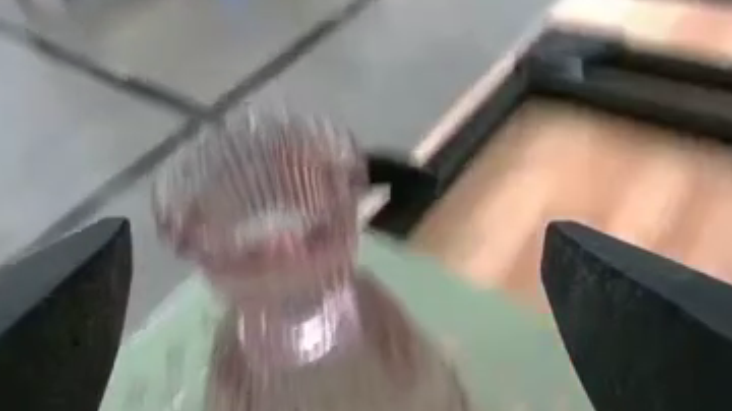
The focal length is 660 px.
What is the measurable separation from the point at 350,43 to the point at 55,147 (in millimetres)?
1048

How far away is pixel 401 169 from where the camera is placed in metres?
0.449

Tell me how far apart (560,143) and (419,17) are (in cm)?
192.7

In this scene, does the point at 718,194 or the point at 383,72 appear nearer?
the point at 718,194

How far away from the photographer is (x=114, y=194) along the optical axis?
1.824m

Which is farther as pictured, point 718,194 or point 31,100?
point 31,100

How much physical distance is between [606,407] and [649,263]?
2.1 cm

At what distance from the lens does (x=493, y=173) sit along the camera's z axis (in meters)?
0.456

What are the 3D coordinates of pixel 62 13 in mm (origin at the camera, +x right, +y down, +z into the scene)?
(-1373, -866, 2775)

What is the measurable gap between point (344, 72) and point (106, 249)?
6.828ft

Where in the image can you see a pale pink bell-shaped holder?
(287, 294)

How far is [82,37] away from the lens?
8.410ft

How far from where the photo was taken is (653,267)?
9.2 centimetres

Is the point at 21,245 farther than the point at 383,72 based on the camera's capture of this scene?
No

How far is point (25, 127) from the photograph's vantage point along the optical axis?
215.1cm

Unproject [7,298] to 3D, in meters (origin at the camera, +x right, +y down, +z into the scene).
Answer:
(-0.042, 0.011, 0.073)

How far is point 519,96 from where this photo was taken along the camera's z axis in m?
0.496

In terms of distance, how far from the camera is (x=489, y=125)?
0.478 metres
